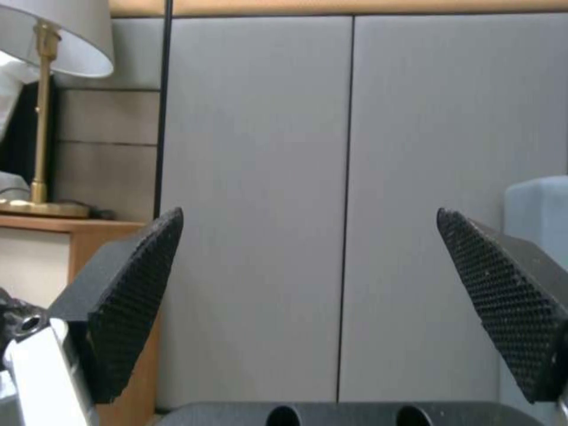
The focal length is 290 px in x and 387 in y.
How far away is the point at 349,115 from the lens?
71.1 centimetres

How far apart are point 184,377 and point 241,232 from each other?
358mm

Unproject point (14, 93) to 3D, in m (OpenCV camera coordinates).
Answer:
(-0.760, -0.250, 0.794)

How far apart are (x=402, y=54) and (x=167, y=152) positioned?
24.88 inches

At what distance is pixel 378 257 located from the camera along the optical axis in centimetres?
72.2

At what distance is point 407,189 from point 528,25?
385 mm

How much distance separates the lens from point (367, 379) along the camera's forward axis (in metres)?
0.745

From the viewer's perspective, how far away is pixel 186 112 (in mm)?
764

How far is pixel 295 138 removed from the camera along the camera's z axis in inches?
28.79

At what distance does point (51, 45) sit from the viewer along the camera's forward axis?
0.701 metres

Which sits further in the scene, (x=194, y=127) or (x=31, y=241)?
(x=194, y=127)

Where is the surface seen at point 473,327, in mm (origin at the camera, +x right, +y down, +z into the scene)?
(466, 213, 697)

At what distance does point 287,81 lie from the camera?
28.58 inches

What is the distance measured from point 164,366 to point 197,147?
47.6cm

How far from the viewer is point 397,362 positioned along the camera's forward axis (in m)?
0.733

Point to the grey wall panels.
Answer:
(254, 194)

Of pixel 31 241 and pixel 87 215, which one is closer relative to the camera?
pixel 31 241
